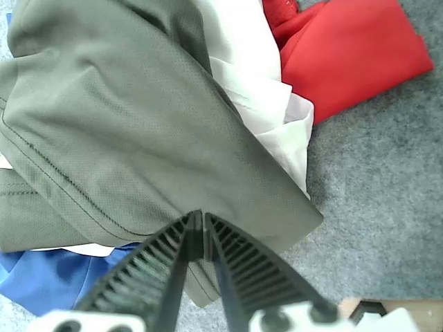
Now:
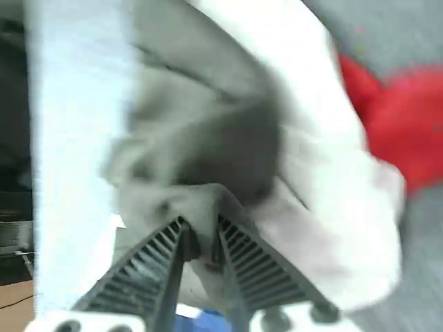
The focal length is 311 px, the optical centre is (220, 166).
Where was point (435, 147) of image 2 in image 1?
[346, 72]
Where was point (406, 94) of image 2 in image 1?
[323, 13]
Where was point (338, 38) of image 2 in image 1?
out of view
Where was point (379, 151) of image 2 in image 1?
[294, 76]
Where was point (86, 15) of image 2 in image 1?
out of view
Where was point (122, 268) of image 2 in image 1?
on the gripper
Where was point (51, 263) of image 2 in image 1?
out of view
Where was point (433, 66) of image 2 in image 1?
out of view
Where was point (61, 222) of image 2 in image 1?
out of view
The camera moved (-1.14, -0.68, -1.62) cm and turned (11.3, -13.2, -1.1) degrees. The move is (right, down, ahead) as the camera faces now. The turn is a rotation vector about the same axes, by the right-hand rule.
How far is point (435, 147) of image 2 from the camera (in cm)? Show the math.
In image 1: (346, 72)
Lens distortion: small
Without the rotation = (346, 72) rotated by (-11.3, 13.2, 1.1) degrees = (434, 132)
Parallax in y = 132 - 147 = -15 px
Pixels from centre = 132 - 166 = -34 px
Depth = (focal length * move down - pixels from centre * move ahead) / parallax = (311 * (-0.68) - (-34) * (-1.62)) / (-15) = (-211.48 - 55.08) / (-15) = -266.56 / (-15) = 17.8 cm
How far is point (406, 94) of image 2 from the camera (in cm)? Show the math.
In image 1: (323, 13)
Lens distortion: small
Without the rotation = (323, 13) rotated by (-11.3, 13.2, 1.1) degrees = (401, 74)
Parallax in y = 74 - 94 = -20 px
Pixels from centre = 74 - 166 = -92 px
Depth = (focal length * move down - pixels from centre * move ahead) / parallax = (311 * (-0.68) - (-92) * (-1.62)) / (-20) = (-211.48 - 149.04) / (-20) = -360.52 / (-20) = 18.0 cm
